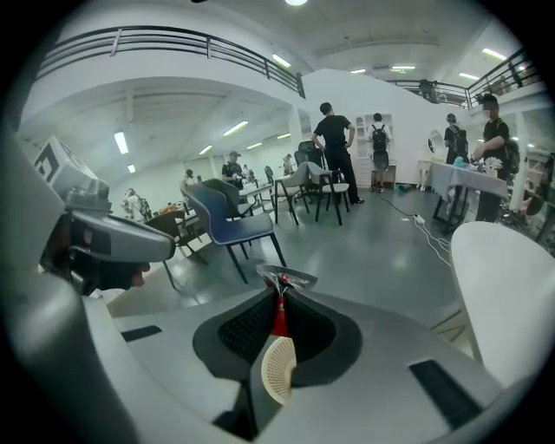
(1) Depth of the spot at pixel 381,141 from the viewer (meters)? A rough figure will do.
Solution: Roughly 2.12 m.
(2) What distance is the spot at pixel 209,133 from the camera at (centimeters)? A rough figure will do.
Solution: The depth is 372 cm.
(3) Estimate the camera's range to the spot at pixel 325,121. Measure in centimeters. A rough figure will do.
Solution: 176 cm or so.
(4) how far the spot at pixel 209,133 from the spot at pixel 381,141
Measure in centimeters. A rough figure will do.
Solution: Close to 512 cm.
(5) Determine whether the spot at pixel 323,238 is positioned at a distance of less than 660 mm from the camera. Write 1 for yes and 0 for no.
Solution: 0
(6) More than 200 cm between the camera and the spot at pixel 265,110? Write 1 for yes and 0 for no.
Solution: 1
